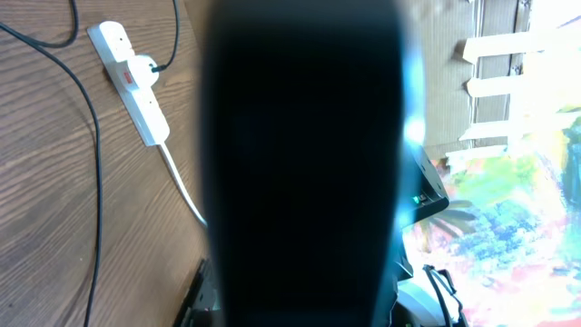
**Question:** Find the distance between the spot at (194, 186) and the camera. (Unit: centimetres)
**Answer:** 67.9

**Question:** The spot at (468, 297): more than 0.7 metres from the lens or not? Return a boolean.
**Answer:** True

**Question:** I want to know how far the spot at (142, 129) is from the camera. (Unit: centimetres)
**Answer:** 51.6

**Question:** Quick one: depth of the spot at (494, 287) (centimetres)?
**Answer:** 122.8

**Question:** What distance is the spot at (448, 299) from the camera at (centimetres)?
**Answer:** 39.3

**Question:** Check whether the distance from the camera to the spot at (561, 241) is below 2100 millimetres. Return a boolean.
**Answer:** True

